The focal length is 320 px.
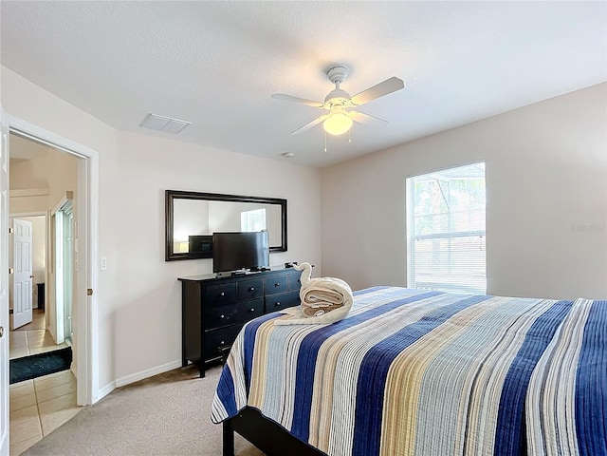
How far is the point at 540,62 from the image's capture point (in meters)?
2.15

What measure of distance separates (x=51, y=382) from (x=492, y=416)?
12.6ft

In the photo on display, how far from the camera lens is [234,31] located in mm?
1746

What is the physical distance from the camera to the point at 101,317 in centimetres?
289

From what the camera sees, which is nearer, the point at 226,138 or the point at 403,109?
the point at 403,109

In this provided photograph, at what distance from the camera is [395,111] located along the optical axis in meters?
2.90

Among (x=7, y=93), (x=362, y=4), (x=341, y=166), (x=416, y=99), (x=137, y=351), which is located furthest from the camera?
(x=341, y=166)

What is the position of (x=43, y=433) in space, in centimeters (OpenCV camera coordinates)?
(-185, 146, 229)

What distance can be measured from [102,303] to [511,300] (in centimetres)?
336

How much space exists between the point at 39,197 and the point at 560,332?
634 cm

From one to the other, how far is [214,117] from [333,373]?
2.46m

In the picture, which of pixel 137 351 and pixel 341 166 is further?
pixel 341 166

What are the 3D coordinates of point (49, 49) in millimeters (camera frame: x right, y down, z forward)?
(-1456, -1020, 1843)

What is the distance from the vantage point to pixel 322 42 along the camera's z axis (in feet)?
6.02

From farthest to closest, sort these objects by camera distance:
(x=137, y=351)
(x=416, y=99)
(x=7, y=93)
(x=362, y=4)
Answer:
(x=137, y=351)
(x=416, y=99)
(x=7, y=93)
(x=362, y=4)

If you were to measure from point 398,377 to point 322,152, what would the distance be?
339cm

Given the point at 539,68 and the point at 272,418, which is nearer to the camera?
the point at 272,418

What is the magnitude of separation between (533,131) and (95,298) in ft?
13.7

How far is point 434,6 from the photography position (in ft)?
5.21

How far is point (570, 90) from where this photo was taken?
2627 millimetres

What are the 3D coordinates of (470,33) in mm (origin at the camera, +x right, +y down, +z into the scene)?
(944, -1094, 1812)

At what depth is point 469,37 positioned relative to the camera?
6.05 ft

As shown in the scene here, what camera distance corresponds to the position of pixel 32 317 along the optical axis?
6145 mm
